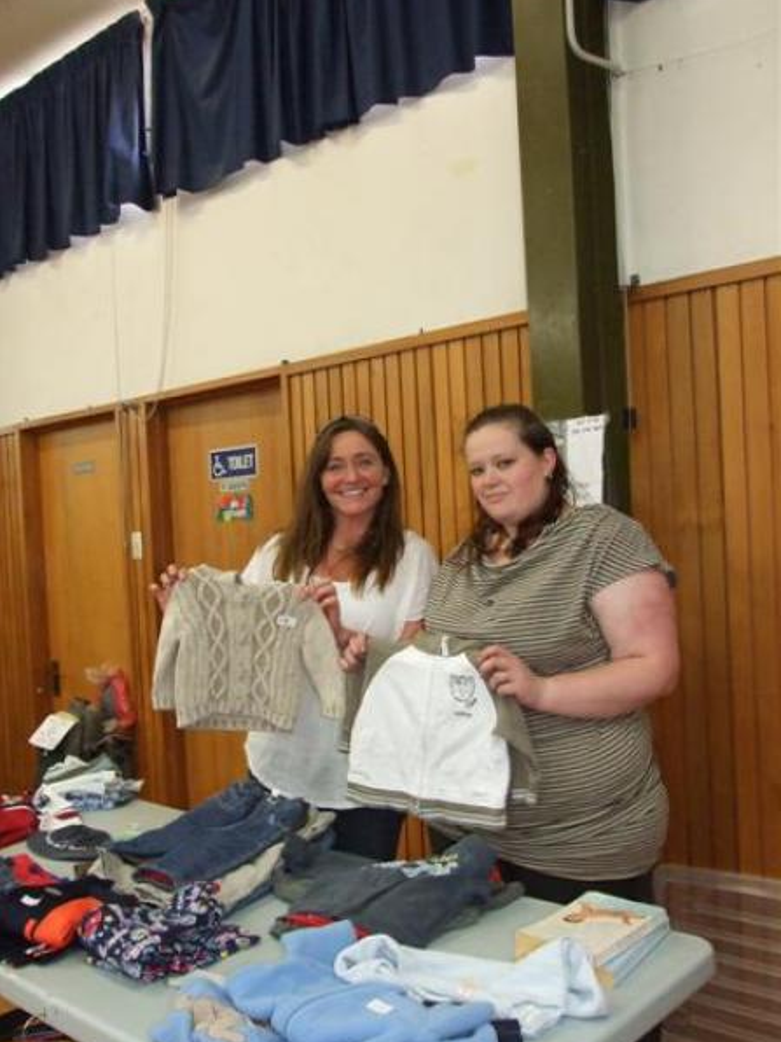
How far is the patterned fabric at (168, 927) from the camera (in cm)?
159.1
